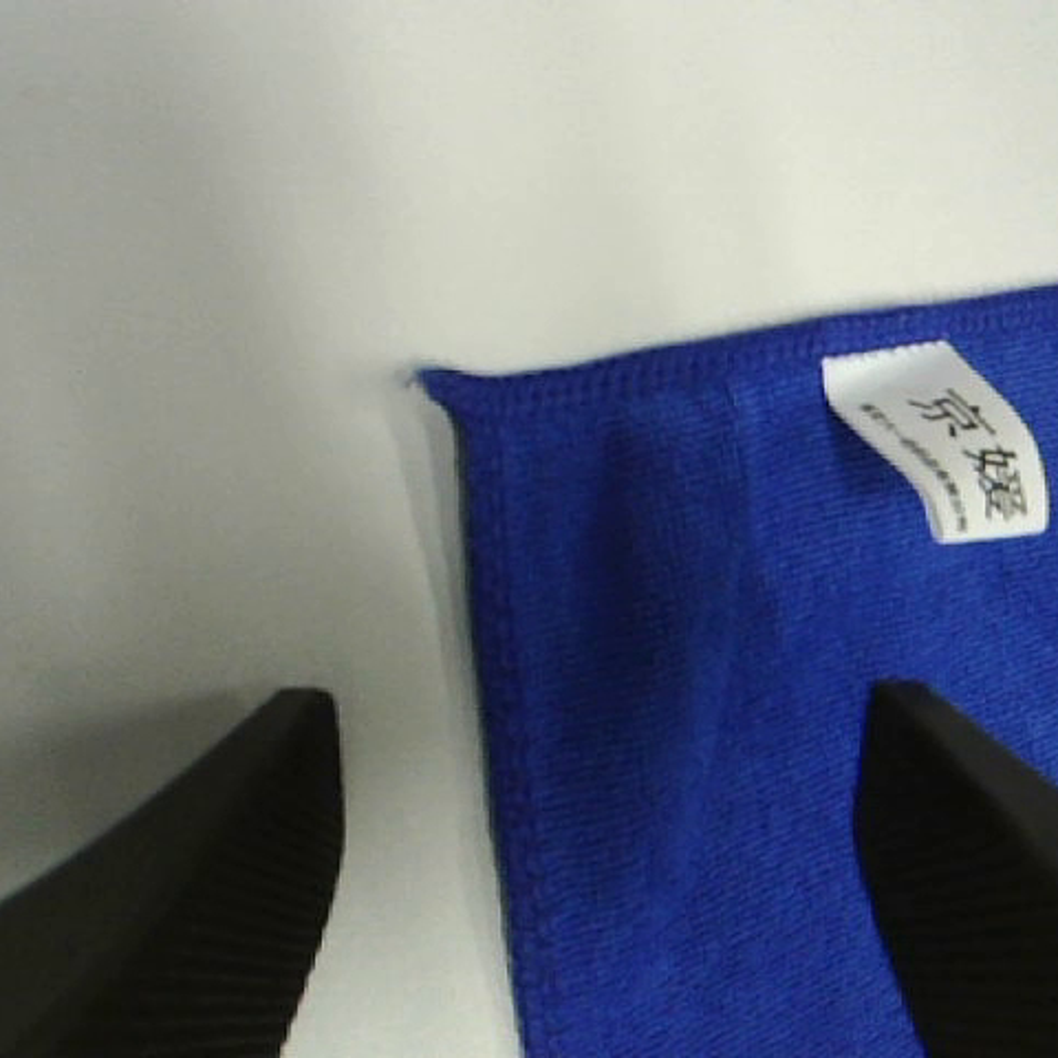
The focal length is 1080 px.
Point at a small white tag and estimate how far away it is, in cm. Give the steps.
Pixel: (940, 441)
Edge pixels: (876, 351), (1024, 534)
Size in the image = √((1024 − 876)² + (534 − 351)²) = 235 px
Actual size ≈ 3.3 cm
Depth = focal length × actual size ÷ size in the image = 1080 × 3.3 ÷ 235 = 15.2 cm
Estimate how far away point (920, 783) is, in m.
0.102
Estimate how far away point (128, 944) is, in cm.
7.1
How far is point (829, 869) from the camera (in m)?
0.157
